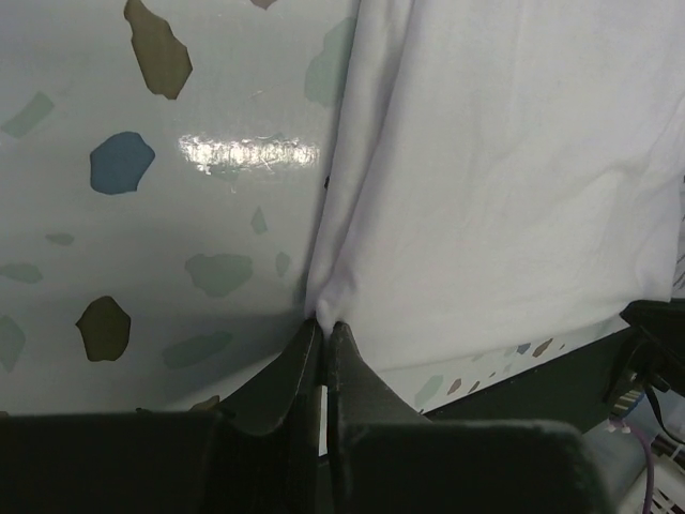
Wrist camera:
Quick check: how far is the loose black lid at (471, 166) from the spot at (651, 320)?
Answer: I can't find the loose black lid in this picture.
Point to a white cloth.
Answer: (503, 182)
